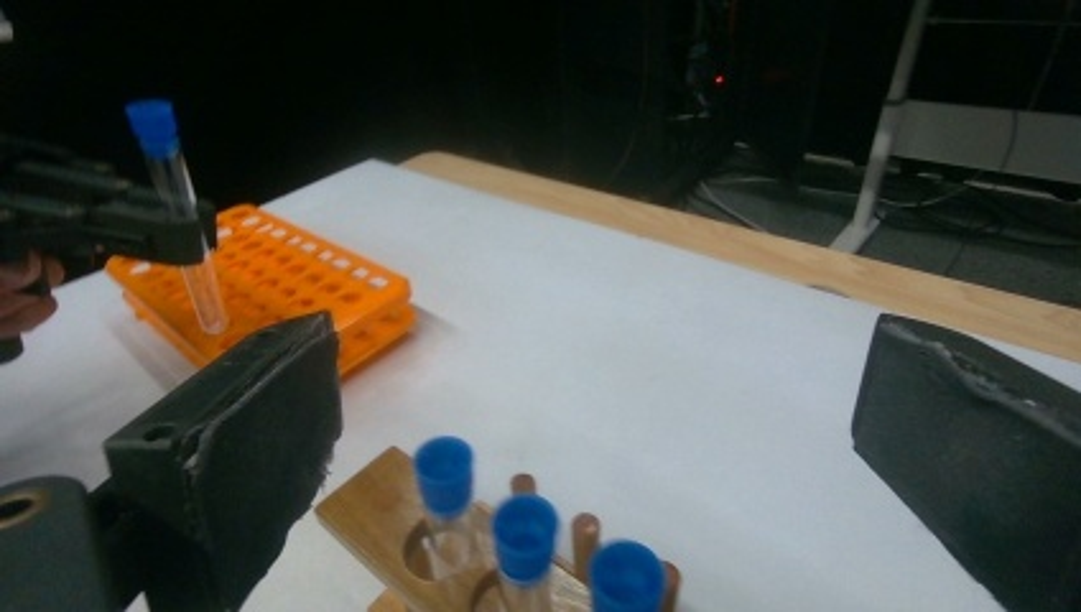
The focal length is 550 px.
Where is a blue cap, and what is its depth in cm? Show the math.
Position in the image: (523, 521)
Edge pixels: (495, 540), (554, 540)
Apparent span = 554 - 495 = 59 px
Real span ≈ 1.4 cm
Distance = focal length * real span / apparent span = 550 * 1.4 / 59 = 13.1 cm
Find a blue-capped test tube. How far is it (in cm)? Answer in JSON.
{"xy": [151, 121], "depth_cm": 22.0}
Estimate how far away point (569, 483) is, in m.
0.287
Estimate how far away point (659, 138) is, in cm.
164.5
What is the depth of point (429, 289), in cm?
45.0
